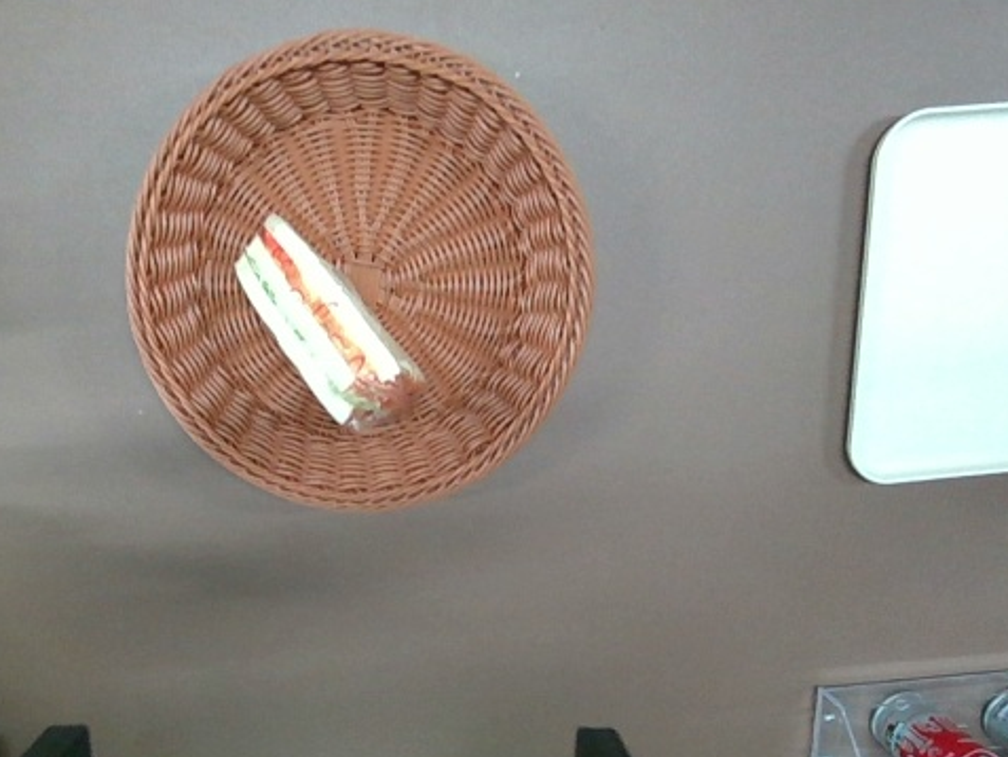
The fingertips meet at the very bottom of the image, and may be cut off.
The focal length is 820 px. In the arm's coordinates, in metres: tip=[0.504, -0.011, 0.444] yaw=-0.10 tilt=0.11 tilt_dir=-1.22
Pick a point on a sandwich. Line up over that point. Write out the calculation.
Sandwich: pixel (326, 324)
Going straight down, the gripper lands at: (350, 426)
Offset right in the picture ≈ -0.012 m
Offset up in the picture ≈ 0.056 m
Picture right, in the arm's axes = (cos(yaw), sin(yaw)) = (cos(-0.10), sin(-0.10)) = (0.995, -0.100)
Picture up, in the arm's axes = (-sin(yaw), cos(yaw)) = (0.100, 0.995)
Move = offset right × picture right + offset up × picture up = -0.012 × (0.995, -0.100) + 0.056 × (0.100, 0.995) = (-0.006, 0.057) m
Target = tip + move = (0.504, -0.011) + (-0.006, 0.057) = (0.498, 0.046) m
Distance to move = √((-0.006)² + 0.057²) = 0.057 m
Lined up to begin with (within 0.02 m)? 0.057 ≥ 0.02, so no
